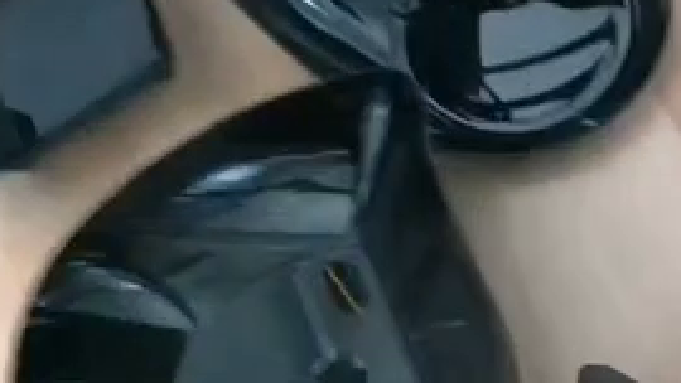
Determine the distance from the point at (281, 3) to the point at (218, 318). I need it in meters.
Just about 0.053 meters.
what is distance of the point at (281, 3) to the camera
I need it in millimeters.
Maybe 141 millimeters.
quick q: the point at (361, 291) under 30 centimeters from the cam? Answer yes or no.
Yes.
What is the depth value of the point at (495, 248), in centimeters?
I'd estimate 13.7 centimeters.
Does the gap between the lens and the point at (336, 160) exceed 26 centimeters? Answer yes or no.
No.
